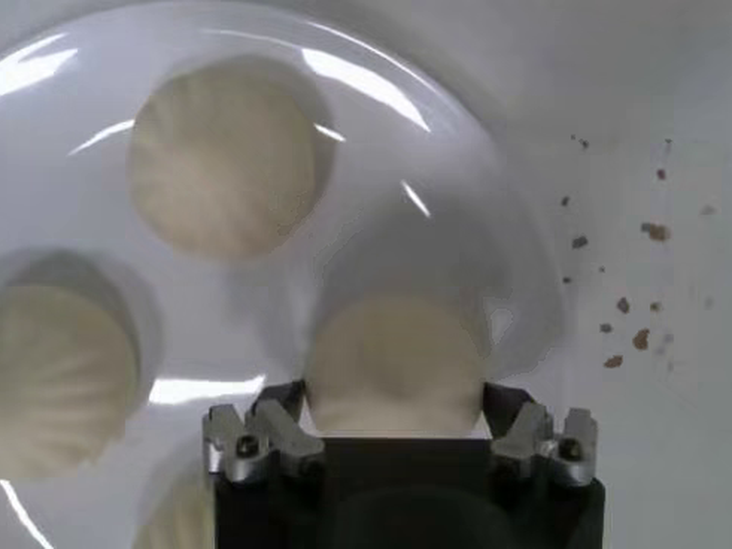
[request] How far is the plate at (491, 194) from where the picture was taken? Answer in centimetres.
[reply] 23.1
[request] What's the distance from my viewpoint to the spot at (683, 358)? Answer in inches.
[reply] 9.7
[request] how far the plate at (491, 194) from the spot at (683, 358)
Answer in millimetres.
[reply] 132
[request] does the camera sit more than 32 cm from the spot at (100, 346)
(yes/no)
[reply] no
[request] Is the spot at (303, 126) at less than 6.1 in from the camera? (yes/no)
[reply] no
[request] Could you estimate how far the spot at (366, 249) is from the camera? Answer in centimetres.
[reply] 23.7
